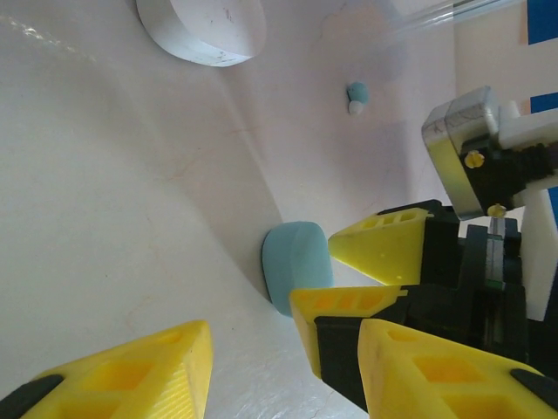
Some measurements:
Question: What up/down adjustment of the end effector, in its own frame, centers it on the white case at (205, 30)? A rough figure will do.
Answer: 8 cm up

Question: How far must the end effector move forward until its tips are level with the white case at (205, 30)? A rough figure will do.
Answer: roughly 8 cm

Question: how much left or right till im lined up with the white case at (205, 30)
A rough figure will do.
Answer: 3 cm to the left

